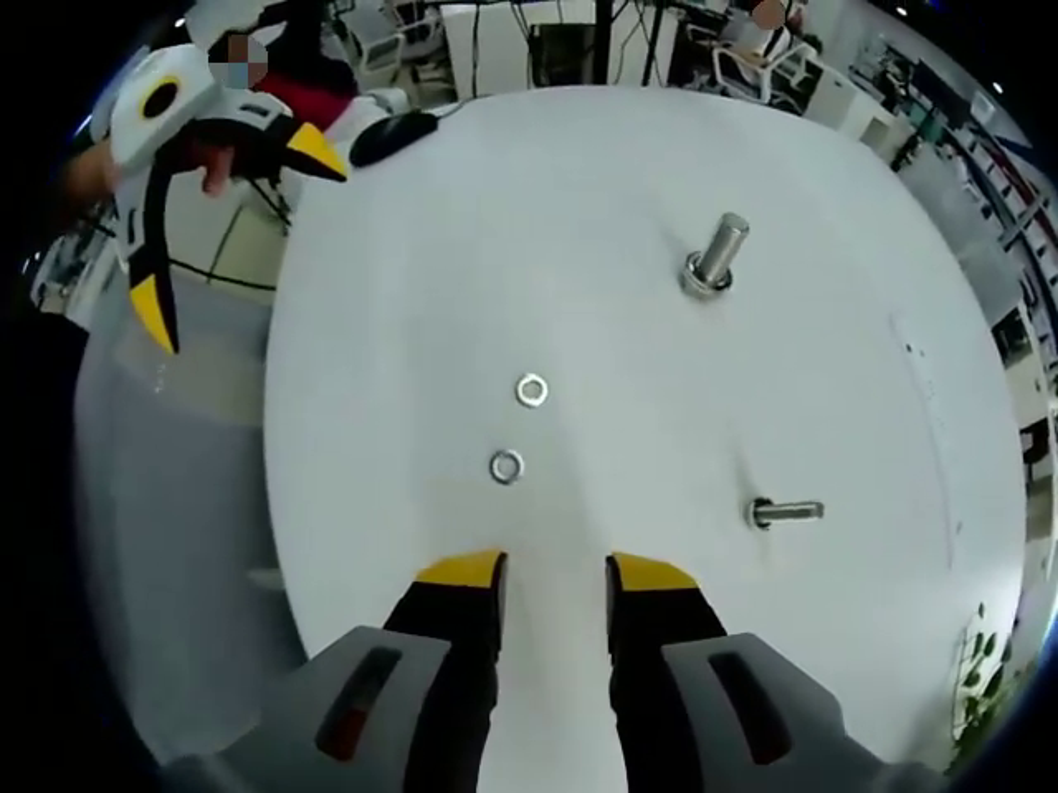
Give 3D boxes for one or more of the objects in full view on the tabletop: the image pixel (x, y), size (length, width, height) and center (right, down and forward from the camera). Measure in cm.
1. silver metal bolt: [762, 512], [1.8, 1.2, 5.9], [12.9, 5.9, 14.0] cm
2. silver metal bolt: [706, 273], [3.1, 2.7, 6.7], [11.4, -8.4, 18.6] cm

